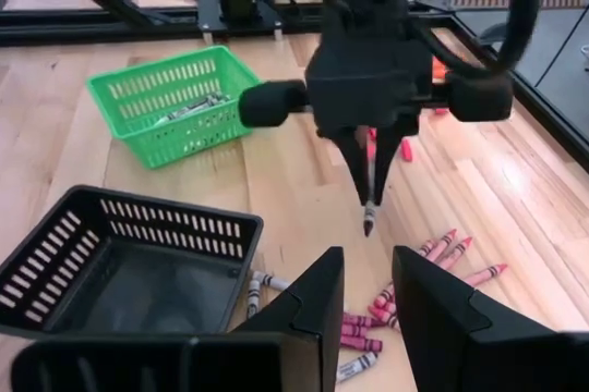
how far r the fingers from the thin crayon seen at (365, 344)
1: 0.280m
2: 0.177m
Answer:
2: 0.177m
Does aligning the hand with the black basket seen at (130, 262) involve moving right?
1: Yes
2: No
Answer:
2: No
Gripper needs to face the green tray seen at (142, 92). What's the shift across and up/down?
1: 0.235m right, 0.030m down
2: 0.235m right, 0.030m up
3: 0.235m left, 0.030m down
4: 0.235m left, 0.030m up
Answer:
4: 0.235m left, 0.030m up
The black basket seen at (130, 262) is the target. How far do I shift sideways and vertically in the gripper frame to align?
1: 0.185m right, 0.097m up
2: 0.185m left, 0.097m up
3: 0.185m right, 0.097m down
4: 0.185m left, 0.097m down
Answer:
4: 0.185m left, 0.097m down
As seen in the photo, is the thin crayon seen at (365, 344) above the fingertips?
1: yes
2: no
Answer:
2: no
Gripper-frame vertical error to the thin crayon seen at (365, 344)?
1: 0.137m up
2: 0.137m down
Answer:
2: 0.137m down
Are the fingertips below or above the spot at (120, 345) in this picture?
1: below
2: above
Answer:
2: above
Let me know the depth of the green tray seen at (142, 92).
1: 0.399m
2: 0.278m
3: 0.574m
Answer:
1: 0.399m
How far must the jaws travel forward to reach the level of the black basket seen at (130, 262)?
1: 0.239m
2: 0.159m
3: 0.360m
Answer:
2: 0.159m
